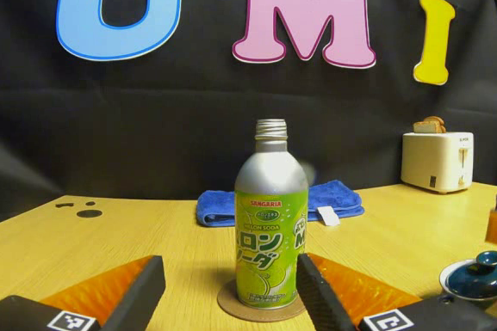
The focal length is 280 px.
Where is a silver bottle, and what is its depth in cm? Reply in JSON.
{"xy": [270, 223], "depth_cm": 19.8}
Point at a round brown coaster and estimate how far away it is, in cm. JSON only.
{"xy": [261, 310], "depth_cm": 19.8}
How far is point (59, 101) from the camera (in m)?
0.516
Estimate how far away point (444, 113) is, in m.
0.676
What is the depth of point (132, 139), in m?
0.554
